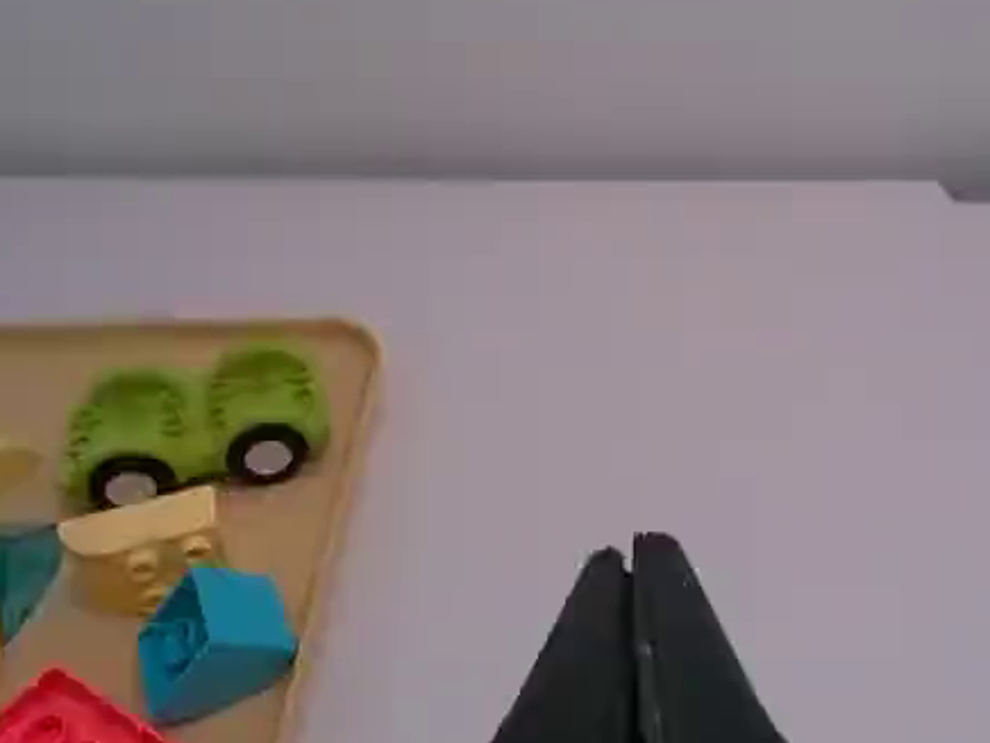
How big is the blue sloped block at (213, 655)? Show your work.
True size: about 4.1 cm
Opposite edges: (186, 576), (231, 705)
Apparent size = sqrt((231 - 186)^2 + (705 - 576)^2) = 137 px
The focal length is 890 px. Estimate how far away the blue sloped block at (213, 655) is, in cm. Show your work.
Depth = focal length * true size / apparent size = 890 * 4.1 / 137 = 26.6 cm
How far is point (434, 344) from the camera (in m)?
0.422
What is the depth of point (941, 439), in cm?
37.3
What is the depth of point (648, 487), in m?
0.350
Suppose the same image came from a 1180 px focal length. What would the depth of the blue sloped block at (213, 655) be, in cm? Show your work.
Depth = focal length * true size / apparent size = 1180 * 4.1 / 137 = 35.3 cm
